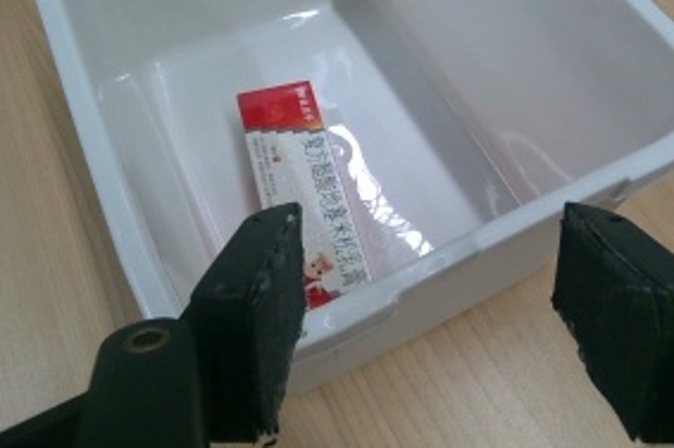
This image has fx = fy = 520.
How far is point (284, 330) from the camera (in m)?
0.084
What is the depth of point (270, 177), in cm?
25.3
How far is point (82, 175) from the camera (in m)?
0.278
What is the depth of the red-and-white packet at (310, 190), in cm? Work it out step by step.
Actual size ≈ 3.9 cm
Edges: (262, 205), (340, 181)
Size in pixels = √((340 - 262)² + (205 - 181)²) = 82 px
Distance from the camera = focal length · actual size / size in pixels = 520 · 3.9 / 82 = 24.7 cm
